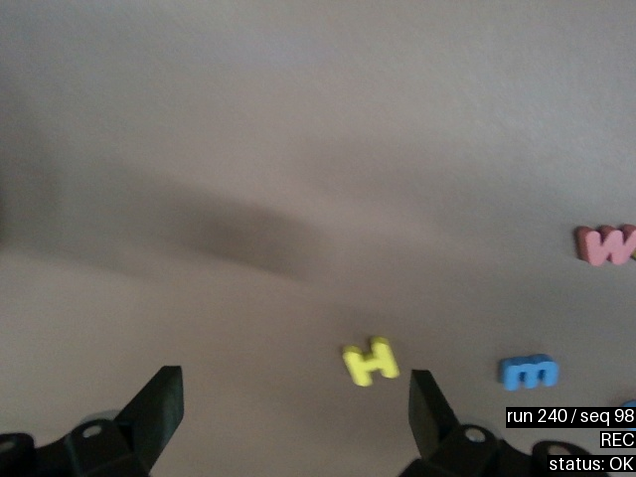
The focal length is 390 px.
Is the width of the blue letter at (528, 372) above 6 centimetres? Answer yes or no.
No.
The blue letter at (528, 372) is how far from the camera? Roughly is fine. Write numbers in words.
Twenty-seven centimetres.
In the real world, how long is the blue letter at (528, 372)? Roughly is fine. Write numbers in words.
Four centimetres.
